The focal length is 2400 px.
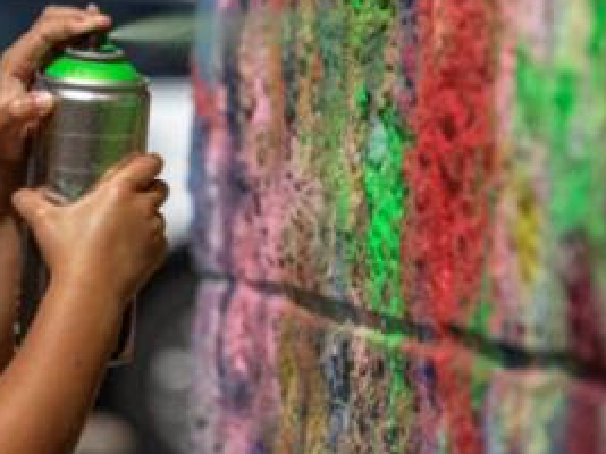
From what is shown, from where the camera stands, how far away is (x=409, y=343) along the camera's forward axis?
2142 mm

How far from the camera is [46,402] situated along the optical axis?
7.44 ft

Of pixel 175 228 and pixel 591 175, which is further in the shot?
pixel 175 228

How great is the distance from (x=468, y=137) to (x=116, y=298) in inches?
20.3

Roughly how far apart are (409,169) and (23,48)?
605 millimetres

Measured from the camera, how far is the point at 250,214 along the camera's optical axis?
2883 millimetres

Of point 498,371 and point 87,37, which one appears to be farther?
point 87,37

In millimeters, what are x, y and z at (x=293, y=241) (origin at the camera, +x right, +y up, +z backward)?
(-10, -16, -2617)

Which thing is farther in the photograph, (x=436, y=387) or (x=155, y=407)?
(x=155, y=407)

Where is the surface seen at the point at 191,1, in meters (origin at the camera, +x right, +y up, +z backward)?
(-0.40, 0.81, -8.61)

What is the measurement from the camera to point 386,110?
2211 millimetres

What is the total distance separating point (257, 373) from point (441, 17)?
916mm

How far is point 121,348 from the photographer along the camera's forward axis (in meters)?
2.50

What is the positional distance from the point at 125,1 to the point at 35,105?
631 centimetres

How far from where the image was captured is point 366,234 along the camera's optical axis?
2.29 m

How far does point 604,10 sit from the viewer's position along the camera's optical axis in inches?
62.3

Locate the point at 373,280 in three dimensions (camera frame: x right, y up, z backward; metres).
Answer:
(0.07, -0.05, -2.27)

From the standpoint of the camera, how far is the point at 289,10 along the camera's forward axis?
2.64 metres

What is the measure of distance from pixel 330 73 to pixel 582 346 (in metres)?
0.83

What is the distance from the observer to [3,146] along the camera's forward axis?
2.60m

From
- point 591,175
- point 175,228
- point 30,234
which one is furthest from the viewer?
point 175,228

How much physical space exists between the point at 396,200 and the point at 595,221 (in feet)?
1.93

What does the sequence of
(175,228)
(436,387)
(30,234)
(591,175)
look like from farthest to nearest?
(175,228), (30,234), (436,387), (591,175)
